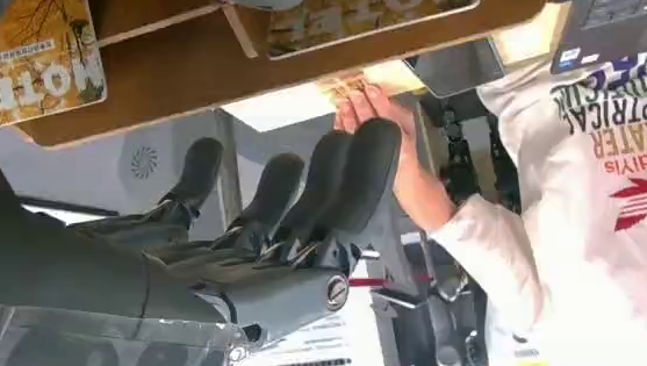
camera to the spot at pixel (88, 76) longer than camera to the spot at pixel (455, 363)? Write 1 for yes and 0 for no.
0
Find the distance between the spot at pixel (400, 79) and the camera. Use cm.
52.8 cm
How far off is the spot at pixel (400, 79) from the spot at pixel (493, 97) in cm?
41.4 cm
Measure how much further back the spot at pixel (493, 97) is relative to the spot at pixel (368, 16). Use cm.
74.8 cm
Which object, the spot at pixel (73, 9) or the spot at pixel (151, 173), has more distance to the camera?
The spot at pixel (151, 173)
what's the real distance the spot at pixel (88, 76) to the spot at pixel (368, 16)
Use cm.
9.5 cm
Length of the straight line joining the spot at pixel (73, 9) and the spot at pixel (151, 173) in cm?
125.1 cm
